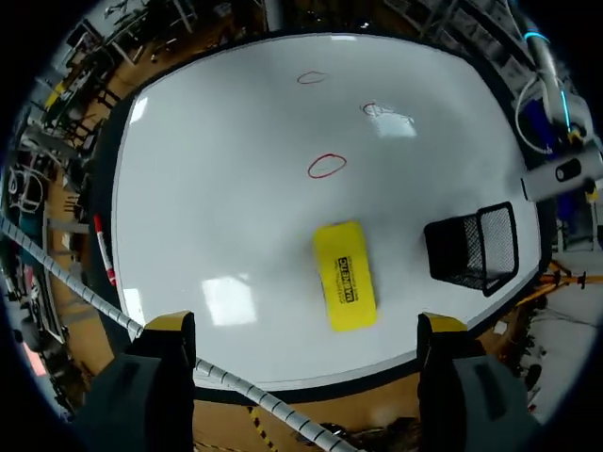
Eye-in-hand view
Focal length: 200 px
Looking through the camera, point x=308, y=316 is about 0.21 metres away.
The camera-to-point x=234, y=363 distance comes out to 0.20 metres.
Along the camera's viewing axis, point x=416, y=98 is 0.24 metres out.
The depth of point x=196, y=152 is 0.23 metres.
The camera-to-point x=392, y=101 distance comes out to 0.23 metres.
